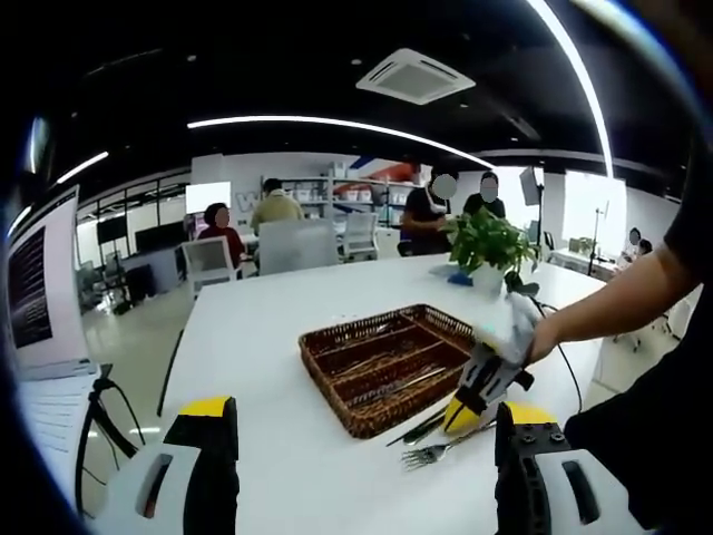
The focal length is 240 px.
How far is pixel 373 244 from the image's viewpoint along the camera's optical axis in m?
3.14

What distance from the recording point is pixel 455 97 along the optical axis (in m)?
2.33

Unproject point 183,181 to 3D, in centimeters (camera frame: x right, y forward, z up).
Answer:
(-424.4, 363.5, 246.3)

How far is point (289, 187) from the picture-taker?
4739 millimetres

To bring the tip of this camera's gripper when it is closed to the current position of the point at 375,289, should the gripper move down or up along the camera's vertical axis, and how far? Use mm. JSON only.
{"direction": "up", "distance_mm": 53}

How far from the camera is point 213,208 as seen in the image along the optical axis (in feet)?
5.84

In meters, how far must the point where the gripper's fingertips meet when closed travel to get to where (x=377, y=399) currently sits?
0.28

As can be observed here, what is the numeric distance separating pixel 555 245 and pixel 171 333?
6.68 metres

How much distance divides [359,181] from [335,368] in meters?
5.37

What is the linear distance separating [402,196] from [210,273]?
4.90 metres

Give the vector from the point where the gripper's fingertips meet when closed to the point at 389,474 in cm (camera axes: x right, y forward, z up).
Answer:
(2.6, 11.1, -18.6)

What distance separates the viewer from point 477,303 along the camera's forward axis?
30.28 inches

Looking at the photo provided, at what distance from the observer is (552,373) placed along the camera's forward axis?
0.38 m

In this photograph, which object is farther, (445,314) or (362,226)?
(362,226)

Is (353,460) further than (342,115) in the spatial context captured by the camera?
No

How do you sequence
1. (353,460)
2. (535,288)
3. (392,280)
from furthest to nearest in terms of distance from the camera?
1. (392,280)
2. (535,288)
3. (353,460)

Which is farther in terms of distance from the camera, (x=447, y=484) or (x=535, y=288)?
(x=535, y=288)

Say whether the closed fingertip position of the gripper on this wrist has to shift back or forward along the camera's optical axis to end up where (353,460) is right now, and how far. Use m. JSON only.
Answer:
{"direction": "forward", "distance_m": 0.131}

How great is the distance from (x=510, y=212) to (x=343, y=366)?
18.623 ft

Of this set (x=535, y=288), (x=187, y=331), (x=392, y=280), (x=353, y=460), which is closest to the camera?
(x=353, y=460)

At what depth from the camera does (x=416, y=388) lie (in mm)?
391

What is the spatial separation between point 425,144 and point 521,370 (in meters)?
5.97

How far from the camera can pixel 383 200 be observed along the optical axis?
3894 millimetres

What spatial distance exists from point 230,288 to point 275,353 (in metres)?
0.61

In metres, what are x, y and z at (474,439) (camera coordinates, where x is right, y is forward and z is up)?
(0.154, 0.276, -0.223)

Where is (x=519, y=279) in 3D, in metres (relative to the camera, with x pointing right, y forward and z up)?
(0.622, 0.847, 0.045)

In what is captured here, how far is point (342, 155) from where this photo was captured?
4986mm
